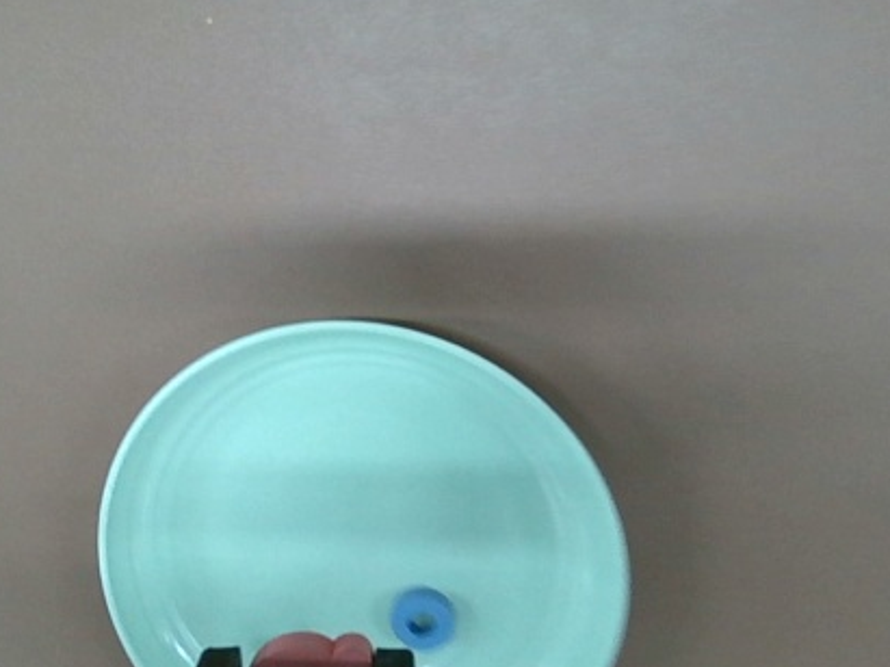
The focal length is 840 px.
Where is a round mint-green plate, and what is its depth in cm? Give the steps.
Position in the image: (330, 468)
Endpoints: (104, 487), (627, 578)
Size in pixels = sqrt((627 - 104)^2 + (578 - 487)^2) = 531 px
Actual size: about 19.2 cm
Depth = focal length * actual size / size in pixels = 840 * 19.2 / 531 = 30.4 cm
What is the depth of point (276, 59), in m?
0.29
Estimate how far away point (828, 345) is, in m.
0.29
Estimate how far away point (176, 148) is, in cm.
30.2
